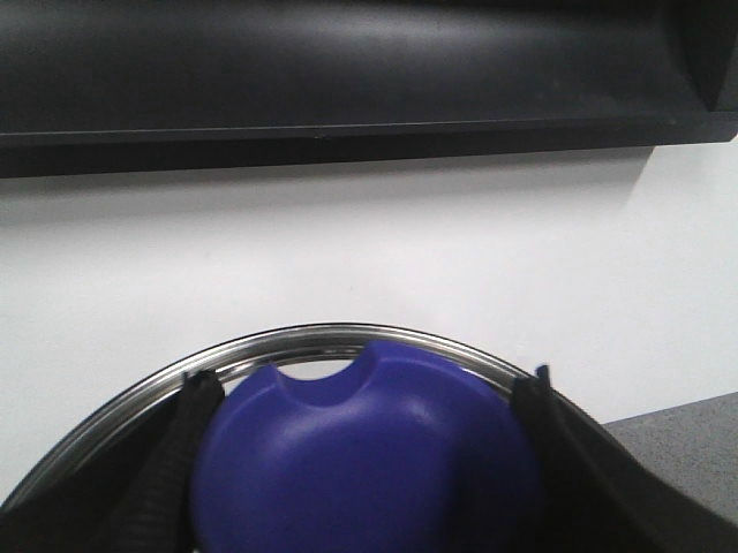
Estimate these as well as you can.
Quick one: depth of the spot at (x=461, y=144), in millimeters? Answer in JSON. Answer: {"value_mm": 352}
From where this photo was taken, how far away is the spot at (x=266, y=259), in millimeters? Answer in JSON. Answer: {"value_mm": 401}
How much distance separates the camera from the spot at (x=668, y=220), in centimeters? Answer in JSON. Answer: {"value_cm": 51.6}
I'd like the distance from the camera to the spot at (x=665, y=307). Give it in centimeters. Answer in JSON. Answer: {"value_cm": 55.2}
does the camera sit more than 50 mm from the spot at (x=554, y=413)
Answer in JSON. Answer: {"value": true}
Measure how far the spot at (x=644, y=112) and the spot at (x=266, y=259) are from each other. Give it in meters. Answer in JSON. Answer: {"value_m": 0.284}
